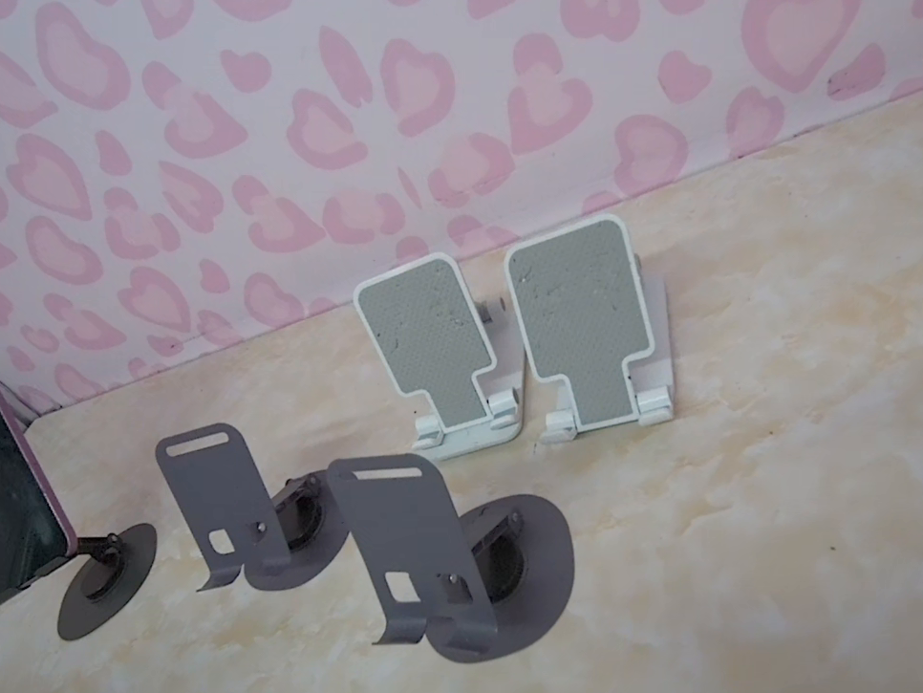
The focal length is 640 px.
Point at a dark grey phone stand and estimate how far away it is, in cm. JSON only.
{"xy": [455, 571], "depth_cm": 25.8}
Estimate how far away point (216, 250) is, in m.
0.603
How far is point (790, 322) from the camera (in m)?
0.337
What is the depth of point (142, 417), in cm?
61.7
